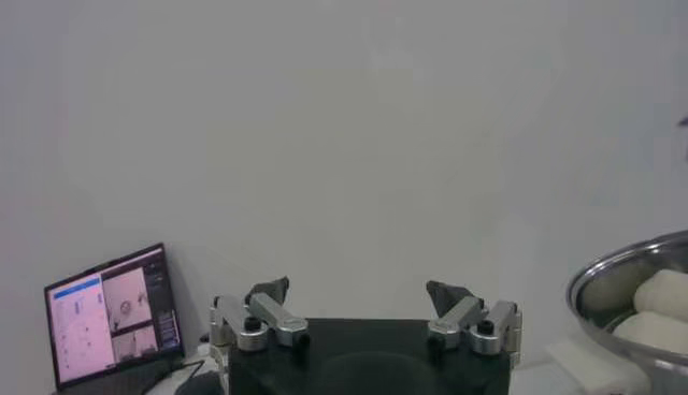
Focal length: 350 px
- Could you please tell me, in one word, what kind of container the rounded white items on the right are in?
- Bowl
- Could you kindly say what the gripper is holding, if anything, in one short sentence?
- The gripper isn't holding anything; its jaws are open and empty.
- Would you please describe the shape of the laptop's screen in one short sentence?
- The laptop's screen is rectangular.
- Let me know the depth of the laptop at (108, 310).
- I'd say 794mm.
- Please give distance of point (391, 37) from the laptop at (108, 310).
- roughly 847mm
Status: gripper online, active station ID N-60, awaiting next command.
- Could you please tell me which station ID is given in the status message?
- Station N-60
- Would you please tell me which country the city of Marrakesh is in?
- Morocco
